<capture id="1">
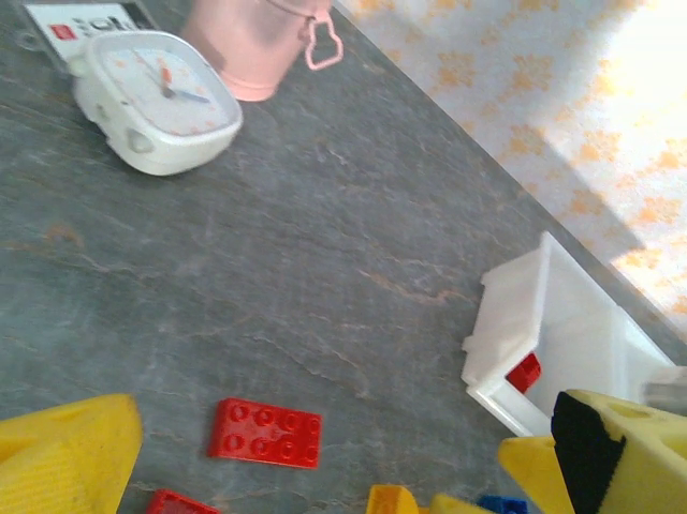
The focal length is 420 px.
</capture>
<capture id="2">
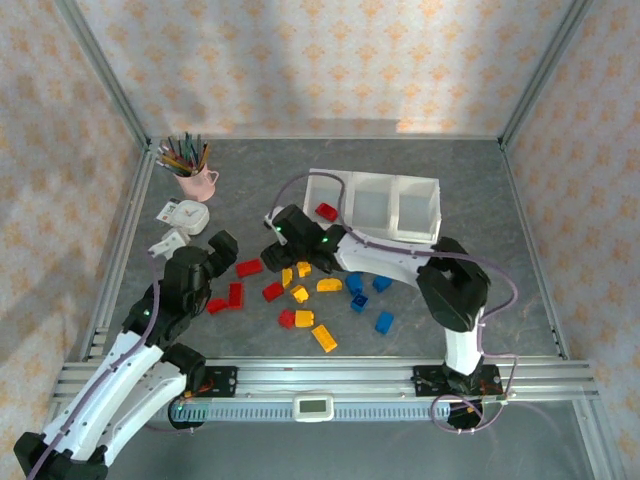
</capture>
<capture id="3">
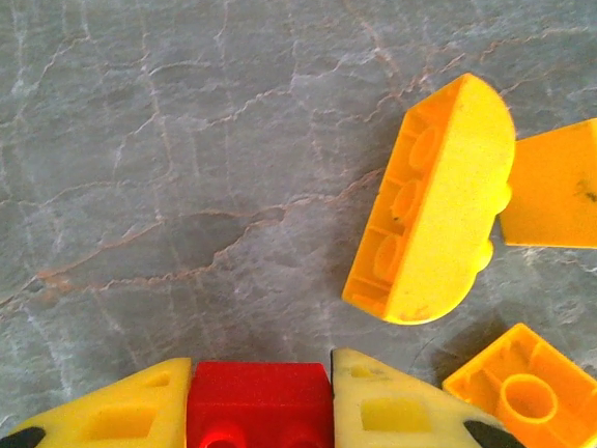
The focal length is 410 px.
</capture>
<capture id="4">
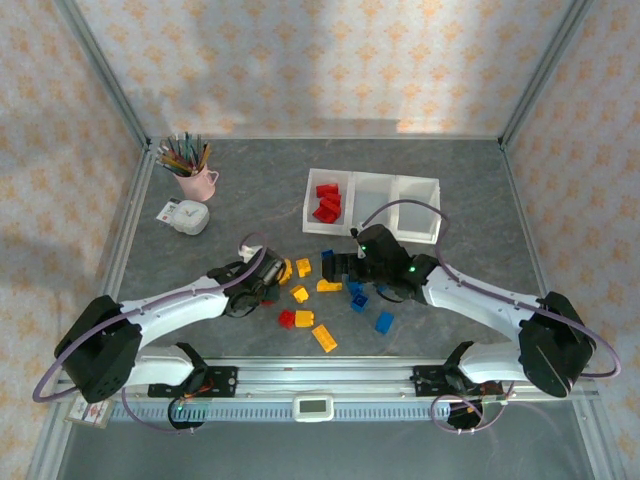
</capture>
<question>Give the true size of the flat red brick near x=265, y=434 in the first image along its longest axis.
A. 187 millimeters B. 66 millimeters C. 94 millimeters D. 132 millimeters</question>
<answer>B. 66 millimeters</answer>
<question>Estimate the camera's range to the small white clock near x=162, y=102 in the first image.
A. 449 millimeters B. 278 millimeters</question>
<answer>B. 278 millimeters</answer>
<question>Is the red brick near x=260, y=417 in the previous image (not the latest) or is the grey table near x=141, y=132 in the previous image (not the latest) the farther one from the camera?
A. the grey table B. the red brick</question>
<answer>A. the grey table</answer>
